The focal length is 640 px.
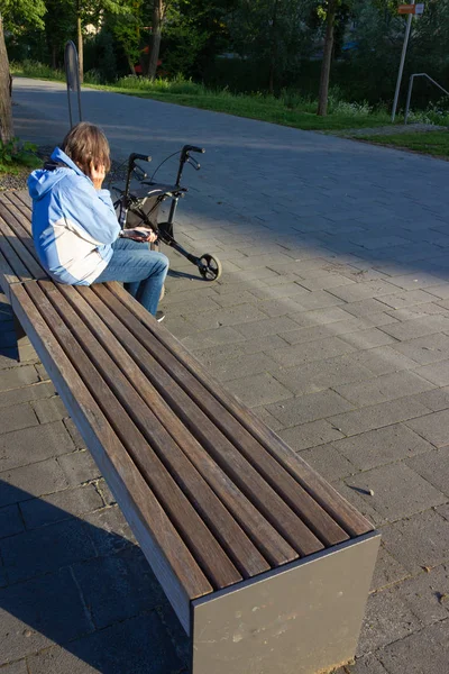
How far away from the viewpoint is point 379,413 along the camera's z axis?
3.46 meters

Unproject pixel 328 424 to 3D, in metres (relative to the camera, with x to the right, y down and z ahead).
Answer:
(0.54, 0.45, 3.37)

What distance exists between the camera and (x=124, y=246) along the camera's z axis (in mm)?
4098

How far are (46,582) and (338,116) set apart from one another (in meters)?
16.3

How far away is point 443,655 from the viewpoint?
6.90 ft

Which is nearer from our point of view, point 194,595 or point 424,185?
point 194,595

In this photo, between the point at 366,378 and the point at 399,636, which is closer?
the point at 399,636

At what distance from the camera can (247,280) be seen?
5.32 meters

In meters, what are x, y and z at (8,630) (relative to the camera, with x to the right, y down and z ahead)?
(-0.72, 0.98, 2.15)

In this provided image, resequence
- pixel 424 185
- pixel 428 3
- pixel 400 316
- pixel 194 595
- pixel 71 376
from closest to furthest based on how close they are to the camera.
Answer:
1. pixel 194 595
2. pixel 71 376
3. pixel 400 316
4. pixel 424 185
5. pixel 428 3

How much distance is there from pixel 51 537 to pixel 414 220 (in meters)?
5.79

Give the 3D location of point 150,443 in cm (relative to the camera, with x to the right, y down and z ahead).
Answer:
(-25, 36, 217)

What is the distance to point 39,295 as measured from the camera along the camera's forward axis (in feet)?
11.1

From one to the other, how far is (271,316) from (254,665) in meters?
3.03

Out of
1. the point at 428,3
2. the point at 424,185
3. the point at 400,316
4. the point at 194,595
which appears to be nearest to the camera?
the point at 194,595

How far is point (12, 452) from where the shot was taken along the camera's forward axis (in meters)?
3.07

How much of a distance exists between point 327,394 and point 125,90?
2398 cm

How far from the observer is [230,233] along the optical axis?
658 cm

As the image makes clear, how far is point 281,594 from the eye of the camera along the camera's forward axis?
1715 millimetres

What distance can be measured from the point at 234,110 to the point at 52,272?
14807 mm

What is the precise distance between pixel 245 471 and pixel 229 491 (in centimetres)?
11

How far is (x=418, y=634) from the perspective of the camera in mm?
2178

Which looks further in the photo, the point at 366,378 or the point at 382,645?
the point at 366,378
